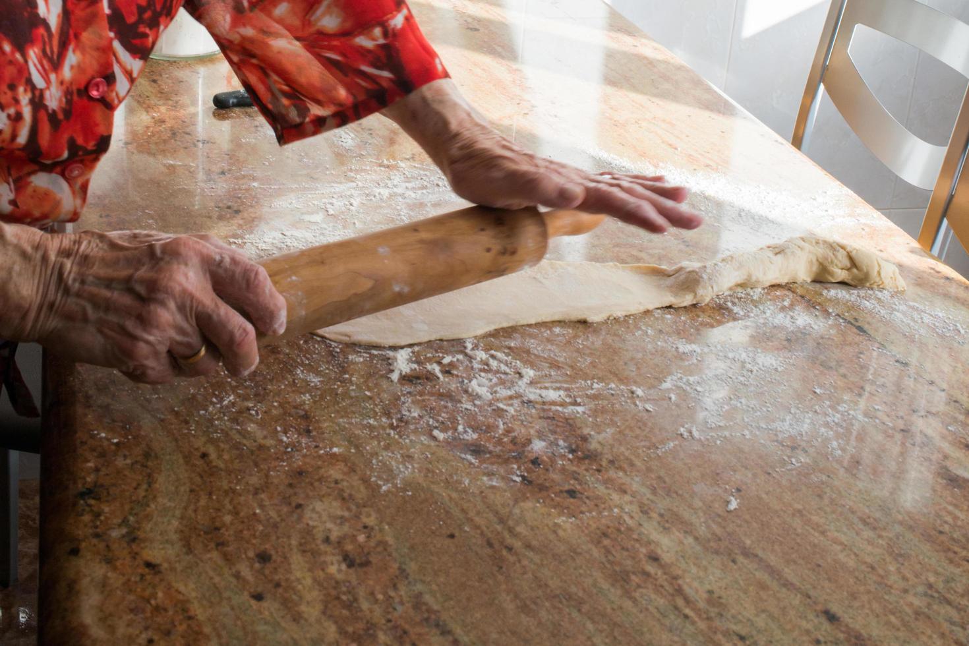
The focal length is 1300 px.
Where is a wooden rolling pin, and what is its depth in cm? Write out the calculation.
Pixel: (414, 262)
Edges: (283, 293), (600, 215)
Size in the image = sqrt((600 - 283)^2 + (293 - 215)^2) = 326 px
Real size ≈ 23.1 cm
Distance = focal length * real size / size in the image = 1300 * 23.1 / 326 = 92.1 cm
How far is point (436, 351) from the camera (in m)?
0.95
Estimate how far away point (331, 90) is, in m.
1.06
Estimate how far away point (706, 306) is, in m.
1.03
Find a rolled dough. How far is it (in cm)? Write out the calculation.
Pixel: (612, 290)
Edges: (317, 333), (894, 265)
Size in the image = sqrt((894 - 317)^2 + (333 - 265)^2) = 581 px
Real size ≈ 46.0 cm
Distance = focal length * real size / size in the image = 1300 * 46.0 / 581 = 102.9 cm
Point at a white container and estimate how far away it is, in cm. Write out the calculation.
Pixel: (184, 39)
Edges: (155, 43), (211, 37)
Size in the image = sqrt((211 - 155)^2 + (43 - 37)^2) = 56 px
Real size ≈ 5.9 cm
Distance = focal length * real size / size in the image = 1300 * 5.9 / 56 = 137.0 cm
